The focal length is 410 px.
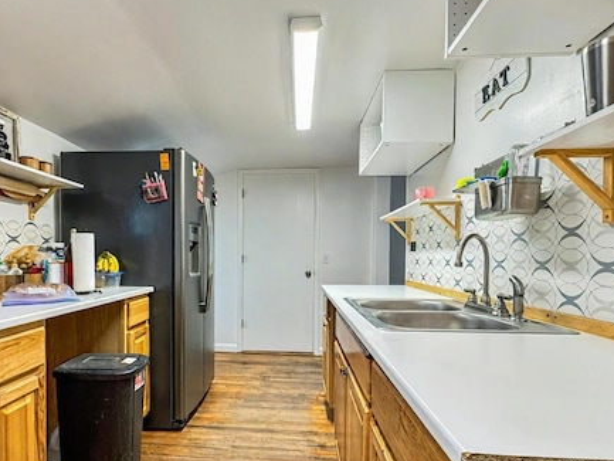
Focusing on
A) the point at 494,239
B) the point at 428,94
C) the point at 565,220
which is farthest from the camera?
the point at 428,94

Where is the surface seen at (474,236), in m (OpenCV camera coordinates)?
(0.70, 0.03, 1.81)

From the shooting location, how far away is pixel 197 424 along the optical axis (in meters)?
2.56

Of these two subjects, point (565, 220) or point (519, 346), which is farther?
point (565, 220)

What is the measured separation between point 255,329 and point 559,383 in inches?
161

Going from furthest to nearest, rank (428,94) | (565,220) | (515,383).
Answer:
(428,94) > (565,220) > (515,383)

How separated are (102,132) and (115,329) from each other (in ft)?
5.06

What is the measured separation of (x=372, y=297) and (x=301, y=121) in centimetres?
138

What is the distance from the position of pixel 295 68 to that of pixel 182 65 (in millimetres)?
600

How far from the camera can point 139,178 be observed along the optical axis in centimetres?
258

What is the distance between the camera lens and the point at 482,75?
2.16 m

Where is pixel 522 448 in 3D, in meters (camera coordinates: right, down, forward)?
(0.26, 0.26, 0.50)

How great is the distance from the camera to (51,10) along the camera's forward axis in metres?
1.59

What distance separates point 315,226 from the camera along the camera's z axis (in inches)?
185

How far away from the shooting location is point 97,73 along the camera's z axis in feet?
6.95

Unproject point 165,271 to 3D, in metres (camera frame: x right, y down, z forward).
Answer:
(-0.94, 0.27, 2.60)

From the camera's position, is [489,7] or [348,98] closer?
[489,7]

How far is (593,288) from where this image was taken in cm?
130

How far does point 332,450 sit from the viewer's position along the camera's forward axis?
7.58 feet

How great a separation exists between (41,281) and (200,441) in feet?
4.23

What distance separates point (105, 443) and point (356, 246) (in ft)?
11.0

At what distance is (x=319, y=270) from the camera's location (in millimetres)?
4673

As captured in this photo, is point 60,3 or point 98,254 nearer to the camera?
point 60,3
